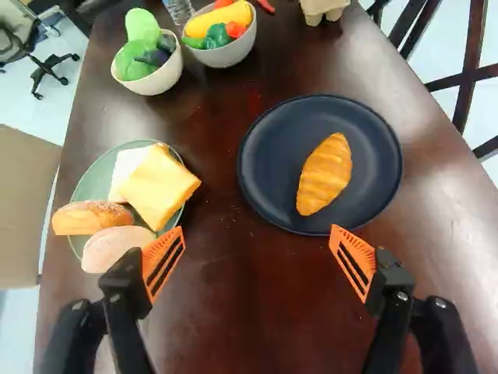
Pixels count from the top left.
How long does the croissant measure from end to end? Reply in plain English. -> Measured along its longest side, the croissant is about 11.9 centimetres.
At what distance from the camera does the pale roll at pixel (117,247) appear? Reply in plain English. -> The depth of the pale roll at pixel (117,247) is 27.5 centimetres.
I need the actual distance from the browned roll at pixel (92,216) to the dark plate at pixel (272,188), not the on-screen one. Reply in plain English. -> The segment joining the browned roll at pixel (92,216) and the dark plate at pixel (272,188) has a length of 30.0 centimetres.
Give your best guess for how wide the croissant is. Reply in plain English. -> Side to side, the width of the croissant is about 6.8 centimetres.
